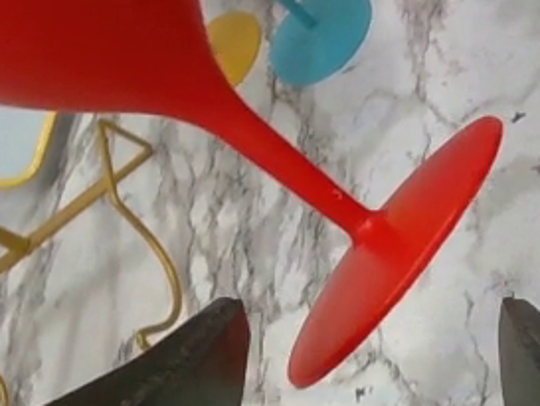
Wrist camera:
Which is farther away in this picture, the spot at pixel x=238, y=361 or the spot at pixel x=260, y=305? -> The spot at pixel x=260, y=305 lies farther out.
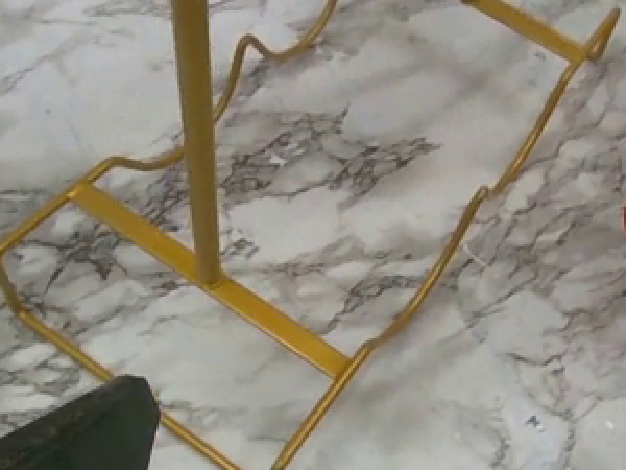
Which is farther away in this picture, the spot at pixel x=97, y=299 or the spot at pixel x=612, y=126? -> The spot at pixel x=612, y=126 lies farther out.
